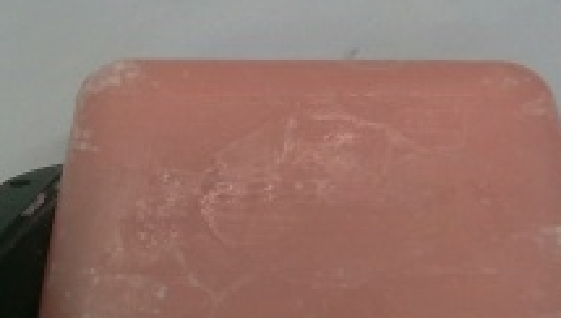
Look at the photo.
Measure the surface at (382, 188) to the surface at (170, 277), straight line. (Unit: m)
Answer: Approx. 0.030 meters.
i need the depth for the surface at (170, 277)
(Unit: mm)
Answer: Approx. 68 millimeters.
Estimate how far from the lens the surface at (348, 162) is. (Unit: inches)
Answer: Approx. 3.0 inches.
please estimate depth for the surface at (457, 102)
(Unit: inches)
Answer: Approx. 3.3 inches.
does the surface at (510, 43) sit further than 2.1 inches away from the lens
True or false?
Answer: True.
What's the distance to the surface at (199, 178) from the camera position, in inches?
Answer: Approx. 3.0 inches.
